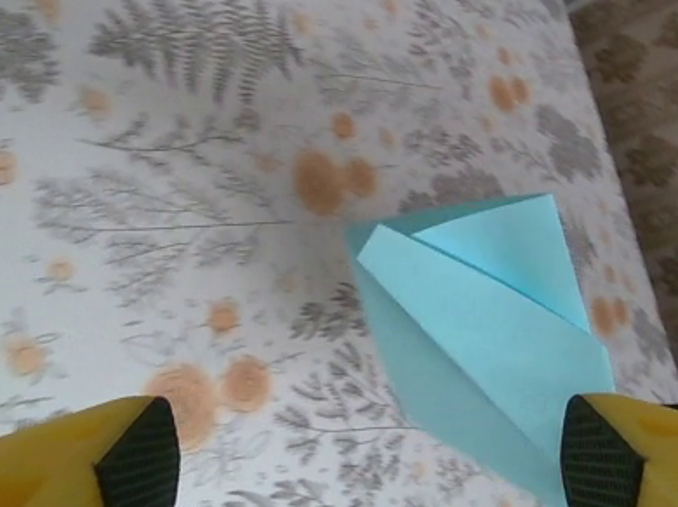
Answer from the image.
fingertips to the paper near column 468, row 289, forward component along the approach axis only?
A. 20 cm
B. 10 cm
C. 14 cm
C
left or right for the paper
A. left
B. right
B
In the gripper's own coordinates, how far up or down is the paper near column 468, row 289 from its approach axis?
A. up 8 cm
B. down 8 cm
B
